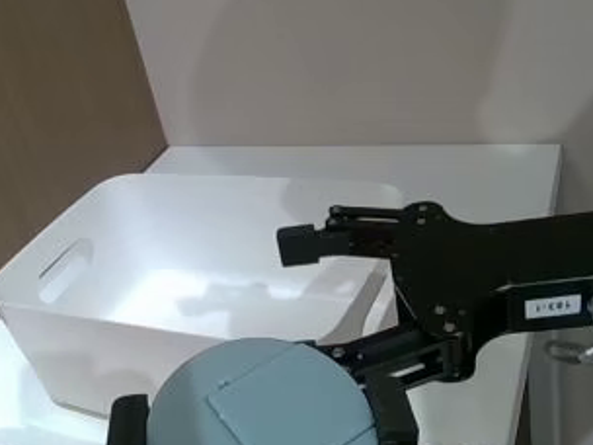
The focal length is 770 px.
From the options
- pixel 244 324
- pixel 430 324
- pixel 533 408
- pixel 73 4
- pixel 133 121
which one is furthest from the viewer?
pixel 533 408

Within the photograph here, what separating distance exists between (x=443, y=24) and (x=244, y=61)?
238 millimetres

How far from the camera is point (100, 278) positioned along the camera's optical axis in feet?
2.315

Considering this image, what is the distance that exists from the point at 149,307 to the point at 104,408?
0.135m

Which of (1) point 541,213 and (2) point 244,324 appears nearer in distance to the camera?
(2) point 244,324

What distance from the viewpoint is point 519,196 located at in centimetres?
77.9

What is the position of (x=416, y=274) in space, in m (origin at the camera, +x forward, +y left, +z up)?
(0.322, -0.048, -0.021)

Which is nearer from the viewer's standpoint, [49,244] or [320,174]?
[49,244]

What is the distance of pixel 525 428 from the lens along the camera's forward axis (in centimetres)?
106.3

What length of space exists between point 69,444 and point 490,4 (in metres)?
0.562

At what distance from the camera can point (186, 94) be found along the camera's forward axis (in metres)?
0.959

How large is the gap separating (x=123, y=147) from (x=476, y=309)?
0.704 meters

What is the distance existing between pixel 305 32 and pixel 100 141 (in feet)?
0.887

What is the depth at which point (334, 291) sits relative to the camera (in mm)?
696

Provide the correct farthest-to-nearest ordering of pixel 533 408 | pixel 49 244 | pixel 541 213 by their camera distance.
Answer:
1. pixel 533 408
2. pixel 541 213
3. pixel 49 244

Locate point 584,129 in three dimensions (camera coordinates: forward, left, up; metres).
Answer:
(0.816, -0.295, 0.097)

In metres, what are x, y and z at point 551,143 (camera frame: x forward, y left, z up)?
(0.838, -0.268, 0.085)

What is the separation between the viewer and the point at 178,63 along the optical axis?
0.933 metres

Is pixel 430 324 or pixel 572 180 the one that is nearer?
pixel 430 324

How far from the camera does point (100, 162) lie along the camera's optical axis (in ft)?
2.941

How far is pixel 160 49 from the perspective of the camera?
92.9cm

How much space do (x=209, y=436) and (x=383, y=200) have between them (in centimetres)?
47.5

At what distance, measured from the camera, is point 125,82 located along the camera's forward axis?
0.925m
